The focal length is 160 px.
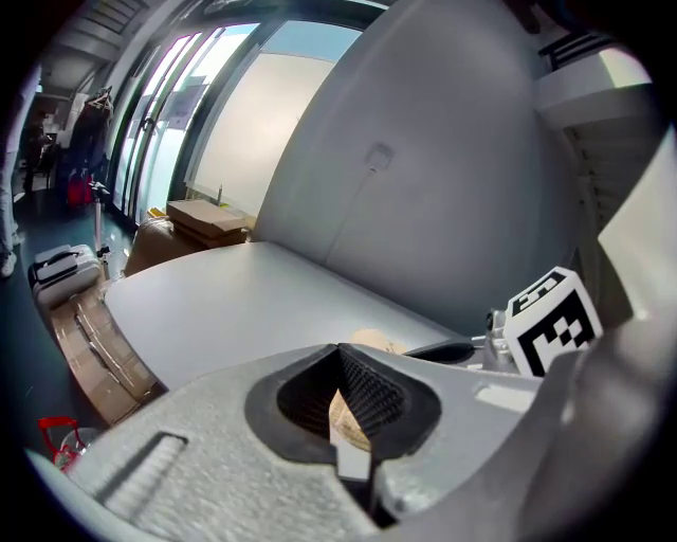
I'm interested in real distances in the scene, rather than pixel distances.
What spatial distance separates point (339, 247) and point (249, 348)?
54.5 centimetres

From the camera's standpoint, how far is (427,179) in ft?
1.93

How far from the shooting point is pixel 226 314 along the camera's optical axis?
0.23m

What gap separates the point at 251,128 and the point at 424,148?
1.01 m

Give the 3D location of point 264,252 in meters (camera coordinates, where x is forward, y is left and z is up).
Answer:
(0.540, 0.258, 0.053)

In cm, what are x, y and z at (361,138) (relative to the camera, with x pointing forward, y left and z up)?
(54.8, -9.8, 53.1)

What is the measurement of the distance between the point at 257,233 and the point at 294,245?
174 millimetres

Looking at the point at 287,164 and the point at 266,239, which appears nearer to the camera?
the point at 287,164

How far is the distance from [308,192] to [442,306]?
34.59 inches

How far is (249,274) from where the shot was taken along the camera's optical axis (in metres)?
0.38

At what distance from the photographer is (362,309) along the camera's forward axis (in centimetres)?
48.8

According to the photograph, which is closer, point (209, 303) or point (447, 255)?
point (209, 303)

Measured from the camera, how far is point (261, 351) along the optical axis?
0.21 metres

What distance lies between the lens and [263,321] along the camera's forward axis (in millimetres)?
267

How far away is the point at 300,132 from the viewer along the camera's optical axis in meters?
0.53

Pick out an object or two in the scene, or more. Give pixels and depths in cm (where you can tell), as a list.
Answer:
- pants [376,342]
- grey wall [444,139]: 51.9 cm

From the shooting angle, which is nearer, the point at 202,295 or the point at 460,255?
the point at 202,295

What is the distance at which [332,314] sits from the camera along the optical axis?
0.39m
